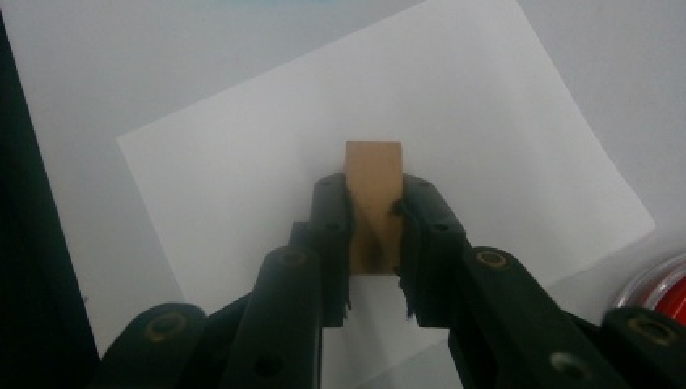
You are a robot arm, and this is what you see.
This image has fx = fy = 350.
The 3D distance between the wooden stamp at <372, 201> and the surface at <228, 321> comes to 1.8 inches.
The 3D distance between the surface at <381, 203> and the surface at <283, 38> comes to 2.8 inches.
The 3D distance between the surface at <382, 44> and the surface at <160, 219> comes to 3.7 inches.
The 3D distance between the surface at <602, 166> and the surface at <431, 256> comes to 3.4 inches.
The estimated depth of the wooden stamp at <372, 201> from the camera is 3.6 inches.
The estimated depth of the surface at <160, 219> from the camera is 4.4 inches.
